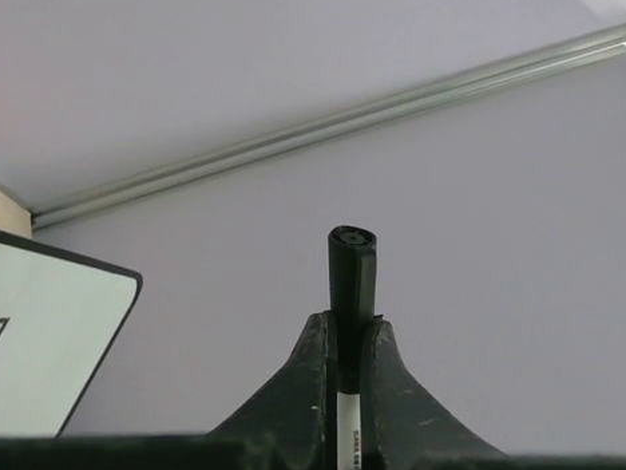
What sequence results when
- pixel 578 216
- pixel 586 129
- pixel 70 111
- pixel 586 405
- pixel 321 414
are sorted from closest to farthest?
pixel 321 414
pixel 586 405
pixel 70 111
pixel 578 216
pixel 586 129

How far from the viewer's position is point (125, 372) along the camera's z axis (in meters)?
0.781

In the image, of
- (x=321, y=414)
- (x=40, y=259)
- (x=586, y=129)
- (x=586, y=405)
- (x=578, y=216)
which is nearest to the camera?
(x=321, y=414)

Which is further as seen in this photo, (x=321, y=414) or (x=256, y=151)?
(x=256, y=151)

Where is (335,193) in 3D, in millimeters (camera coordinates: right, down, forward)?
(33, -59, 838)

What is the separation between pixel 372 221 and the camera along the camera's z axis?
81.2cm

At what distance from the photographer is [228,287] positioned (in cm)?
80.8

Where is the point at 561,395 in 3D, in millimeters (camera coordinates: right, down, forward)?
(302, 195, 677)

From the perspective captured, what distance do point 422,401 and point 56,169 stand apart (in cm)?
79.7

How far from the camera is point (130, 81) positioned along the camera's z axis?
27.18 inches

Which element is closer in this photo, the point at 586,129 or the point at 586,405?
the point at 586,405

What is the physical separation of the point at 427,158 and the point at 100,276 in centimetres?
58.0

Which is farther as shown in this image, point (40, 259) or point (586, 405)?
point (586, 405)

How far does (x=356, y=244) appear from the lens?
0.139 m

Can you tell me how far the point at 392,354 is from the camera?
0.115 meters

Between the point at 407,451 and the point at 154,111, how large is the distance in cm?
73.0

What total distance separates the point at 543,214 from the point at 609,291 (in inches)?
5.19

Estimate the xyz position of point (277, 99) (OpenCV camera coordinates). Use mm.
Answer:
(-46, -179, 783)

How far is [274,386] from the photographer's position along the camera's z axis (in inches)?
3.87

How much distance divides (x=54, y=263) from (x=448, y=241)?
57.4 cm

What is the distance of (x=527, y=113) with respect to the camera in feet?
2.749

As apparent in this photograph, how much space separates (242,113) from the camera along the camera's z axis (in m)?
0.788

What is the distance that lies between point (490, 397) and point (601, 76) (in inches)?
19.95
